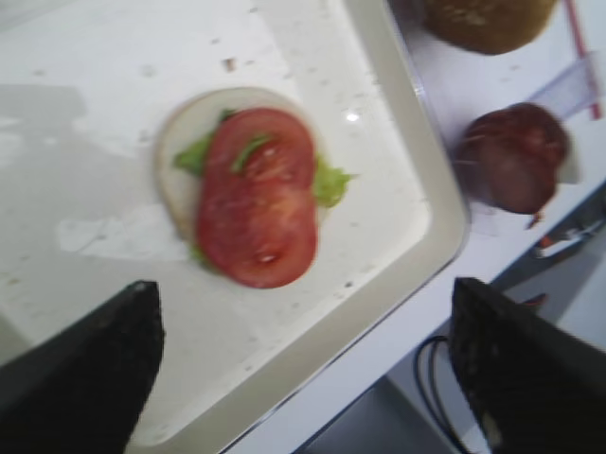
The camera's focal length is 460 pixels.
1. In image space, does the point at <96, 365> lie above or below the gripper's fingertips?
In the photo, the point at <96, 365> is below the gripper's fingertips.
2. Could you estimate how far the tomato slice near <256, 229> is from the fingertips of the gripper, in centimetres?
The gap is 10.8 cm.
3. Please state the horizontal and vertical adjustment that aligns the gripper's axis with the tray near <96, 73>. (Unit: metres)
To line the gripper up with the tray near <96, 73> in its own frame, it should move 0.093 m to the left and 0.049 m up.
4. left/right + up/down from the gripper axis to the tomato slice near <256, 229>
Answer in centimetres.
Shift 2.3 cm to the left and 2.3 cm down.
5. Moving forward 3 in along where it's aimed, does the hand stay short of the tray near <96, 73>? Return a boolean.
true
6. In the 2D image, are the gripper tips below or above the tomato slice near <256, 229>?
In the 2D image, the gripper tips are below the tomato slice near <256, 229>.
